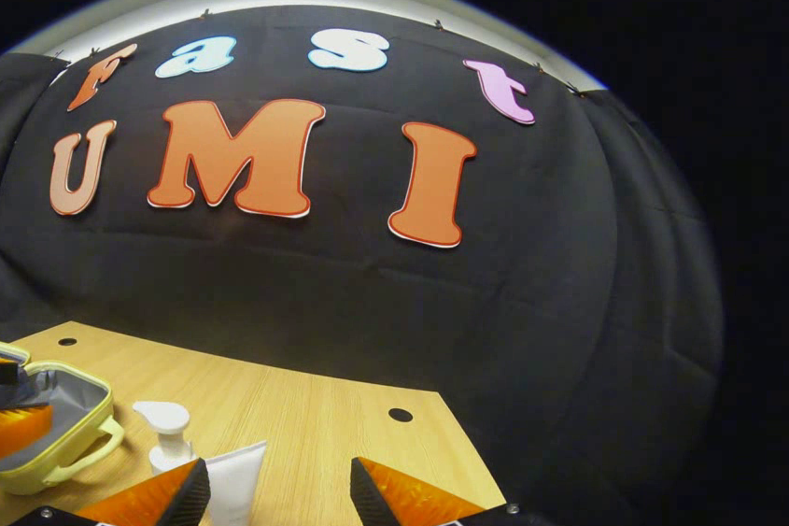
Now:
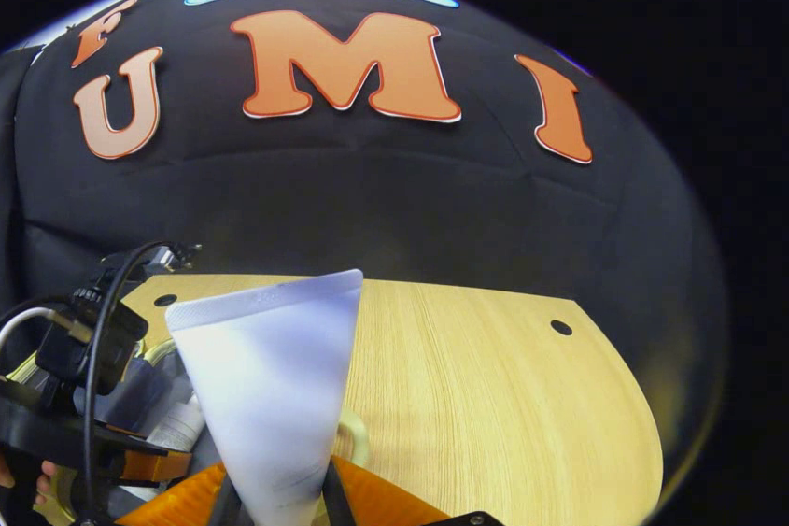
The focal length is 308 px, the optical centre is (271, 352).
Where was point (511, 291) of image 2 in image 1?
[364, 381]
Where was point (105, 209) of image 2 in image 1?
[46, 256]
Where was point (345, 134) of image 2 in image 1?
[213, 227]
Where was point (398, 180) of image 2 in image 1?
[252, 271]
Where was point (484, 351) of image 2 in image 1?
[288, 427]
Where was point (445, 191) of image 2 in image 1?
[294, 282]
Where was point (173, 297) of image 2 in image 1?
[73, 341]
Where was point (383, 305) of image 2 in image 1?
[217, 379]
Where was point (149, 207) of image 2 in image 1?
[73, 264]
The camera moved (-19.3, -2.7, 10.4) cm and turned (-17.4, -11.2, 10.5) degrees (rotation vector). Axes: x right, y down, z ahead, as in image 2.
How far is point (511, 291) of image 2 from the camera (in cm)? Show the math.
Match in image 1: (364, 381)
Lens distortion: too large to triangulate
Depth by eye ≈ 52.1 cm
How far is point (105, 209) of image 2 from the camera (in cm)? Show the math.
Match in image 1: (46, 256)
Lens distortion: too large to triangulate
Depth by eye ≈ 57.8 cm
